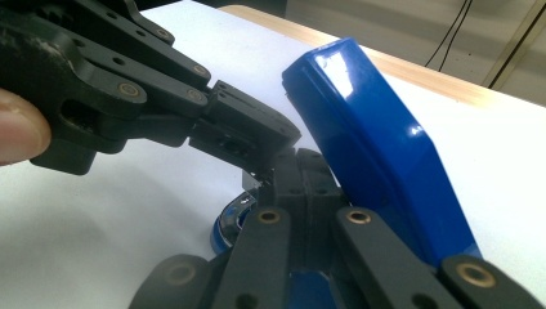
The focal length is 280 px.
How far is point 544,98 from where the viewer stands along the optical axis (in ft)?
3.52

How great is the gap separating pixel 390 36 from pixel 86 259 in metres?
1.39

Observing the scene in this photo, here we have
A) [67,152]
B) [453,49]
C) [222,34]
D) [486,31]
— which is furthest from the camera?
[453,49]

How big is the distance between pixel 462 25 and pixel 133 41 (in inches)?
52.97

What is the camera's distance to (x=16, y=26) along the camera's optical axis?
0.202 feet

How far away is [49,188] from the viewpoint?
16.1 centimetres

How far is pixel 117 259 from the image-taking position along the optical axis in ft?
0.44

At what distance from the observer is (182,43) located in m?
0.31

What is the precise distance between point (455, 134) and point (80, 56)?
0.24 m

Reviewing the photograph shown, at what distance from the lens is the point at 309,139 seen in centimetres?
20.4

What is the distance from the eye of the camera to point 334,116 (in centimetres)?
7.2

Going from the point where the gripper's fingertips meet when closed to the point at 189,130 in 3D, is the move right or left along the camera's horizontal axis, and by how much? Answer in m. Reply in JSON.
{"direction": "left", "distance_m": 0.038}

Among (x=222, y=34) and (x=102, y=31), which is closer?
(x=102, y=31)

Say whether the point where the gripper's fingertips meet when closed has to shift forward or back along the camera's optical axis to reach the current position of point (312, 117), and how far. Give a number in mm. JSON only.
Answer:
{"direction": "back", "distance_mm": 35}

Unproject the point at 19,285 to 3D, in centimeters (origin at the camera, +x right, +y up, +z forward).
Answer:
(-11.1, -5.8, 12.3)

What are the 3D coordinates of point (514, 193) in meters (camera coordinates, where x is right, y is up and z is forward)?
(0.152, -0.025, 0.175)

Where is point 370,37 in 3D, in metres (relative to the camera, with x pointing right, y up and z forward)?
(0.453, 0.539, 1.294)

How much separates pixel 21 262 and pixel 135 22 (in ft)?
0.40

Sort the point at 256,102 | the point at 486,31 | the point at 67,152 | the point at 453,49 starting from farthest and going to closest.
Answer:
the point at 453,49 → the point at 486,31 → the point at 256,102 → the point at 67,152

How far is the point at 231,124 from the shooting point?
0.340 feet

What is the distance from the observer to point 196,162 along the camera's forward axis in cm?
18.1

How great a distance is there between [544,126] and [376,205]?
1.002 feet

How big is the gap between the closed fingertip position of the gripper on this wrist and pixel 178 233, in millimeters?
75

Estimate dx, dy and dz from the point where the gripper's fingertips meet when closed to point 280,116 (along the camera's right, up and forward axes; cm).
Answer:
(-0.6, 2.2, 0.6)

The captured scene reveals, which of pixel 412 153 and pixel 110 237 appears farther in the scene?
pixel 110 237

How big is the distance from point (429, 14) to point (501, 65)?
34.1 cm

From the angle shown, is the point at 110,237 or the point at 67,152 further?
the point at 110,237
